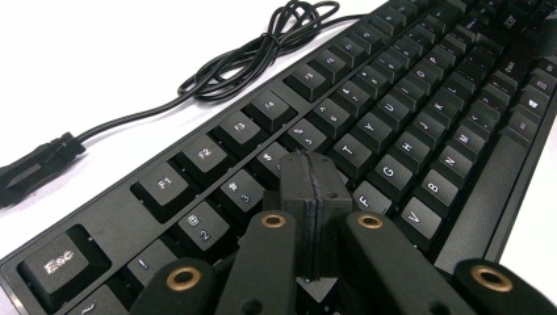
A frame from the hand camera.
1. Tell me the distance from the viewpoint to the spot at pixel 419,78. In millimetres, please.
Around 160 mm.
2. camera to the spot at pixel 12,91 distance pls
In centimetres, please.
14.1 cm, roughly.
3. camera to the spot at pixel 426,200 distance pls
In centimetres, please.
11.9 cm from the camera.
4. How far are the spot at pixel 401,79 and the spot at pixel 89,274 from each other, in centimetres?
Approximately 16.4 cm.
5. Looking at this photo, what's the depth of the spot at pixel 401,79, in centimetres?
Roughly 15.7 cm.
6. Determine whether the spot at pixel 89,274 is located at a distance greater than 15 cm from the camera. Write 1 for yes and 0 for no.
0
